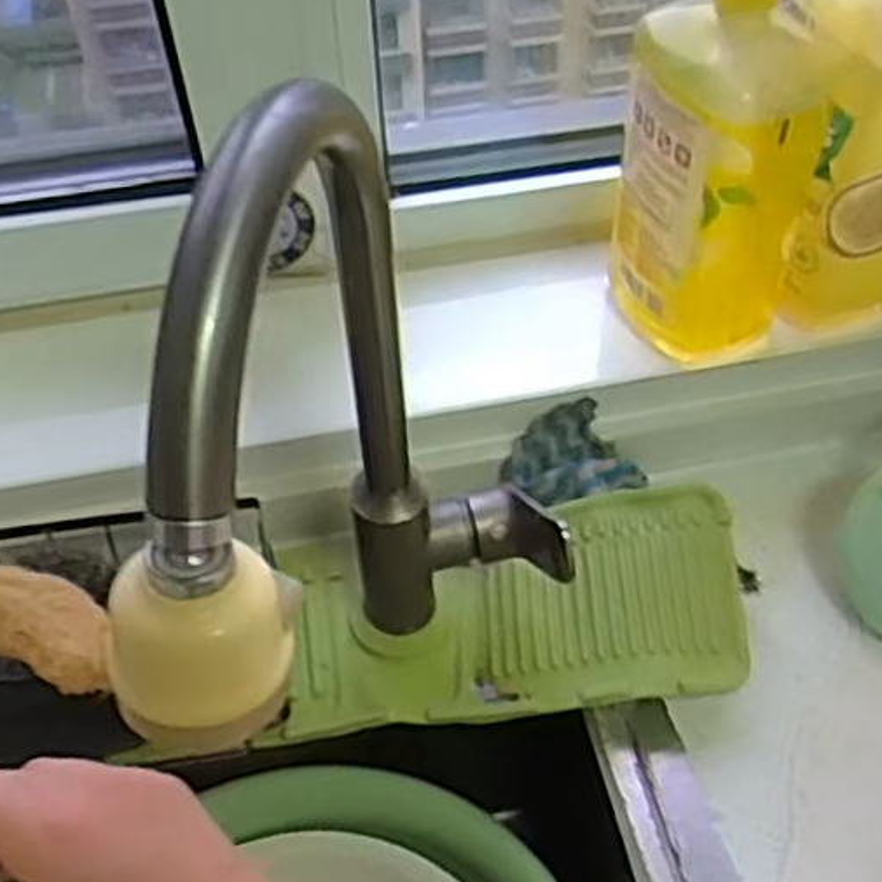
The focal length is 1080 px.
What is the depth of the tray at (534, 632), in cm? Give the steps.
Opposite edges: (295, 639), (742, 588)
Physical span: about 26.6 cm
Span in the image = sqrt((742 - 295)^2 + (639 - 588)^2) = 450 px
Distance from the camera = focal length * physical span / span in the image = 1080 * 26.6 / 450 = 63.8 cm
